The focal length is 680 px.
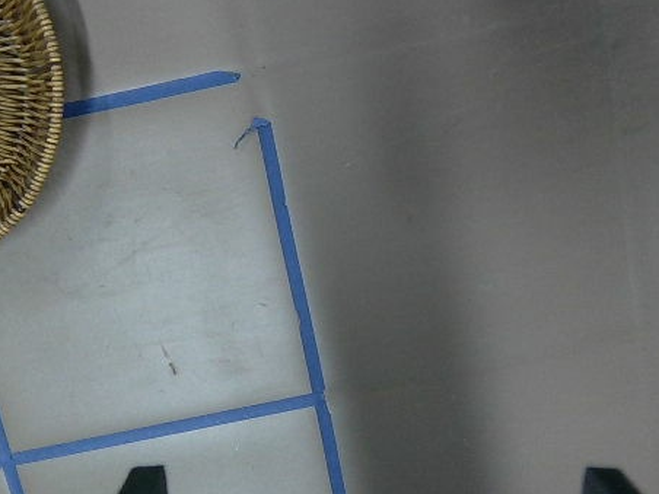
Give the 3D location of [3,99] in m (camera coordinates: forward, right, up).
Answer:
(0.447, -0.215, 0.097)

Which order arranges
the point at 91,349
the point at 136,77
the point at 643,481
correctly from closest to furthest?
1. the point at 136,77
2. the point at 91,349
3. the point at 643,481

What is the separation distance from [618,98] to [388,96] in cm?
15.7

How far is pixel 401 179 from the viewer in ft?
1.551

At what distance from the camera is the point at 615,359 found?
19.92 inches

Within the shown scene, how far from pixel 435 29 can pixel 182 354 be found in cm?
28.5

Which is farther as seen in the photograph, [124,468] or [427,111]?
[124,468]

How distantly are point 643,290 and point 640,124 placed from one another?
0.119 meters

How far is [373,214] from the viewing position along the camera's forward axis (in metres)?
0.477

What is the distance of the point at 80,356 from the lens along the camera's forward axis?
0.487 metres

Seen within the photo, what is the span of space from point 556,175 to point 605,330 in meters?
0.122

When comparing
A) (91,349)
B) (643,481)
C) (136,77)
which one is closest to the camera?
(136,77)

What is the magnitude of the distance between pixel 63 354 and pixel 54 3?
0.241m

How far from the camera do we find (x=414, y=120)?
465 millimetres

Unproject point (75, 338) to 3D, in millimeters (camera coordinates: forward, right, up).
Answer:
(485, -183, -66)

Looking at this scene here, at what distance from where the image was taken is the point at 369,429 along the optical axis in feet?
1.664

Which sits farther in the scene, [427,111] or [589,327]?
[589,327]

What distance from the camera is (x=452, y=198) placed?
47.7cm

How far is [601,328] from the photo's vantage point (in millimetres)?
501

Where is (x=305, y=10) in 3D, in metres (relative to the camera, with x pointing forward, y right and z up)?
(0.448, -0.016, 0.154)

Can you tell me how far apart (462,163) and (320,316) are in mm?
147

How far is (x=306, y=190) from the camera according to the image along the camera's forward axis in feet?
1.547

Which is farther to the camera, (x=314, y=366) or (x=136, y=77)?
(x=314, y=366)
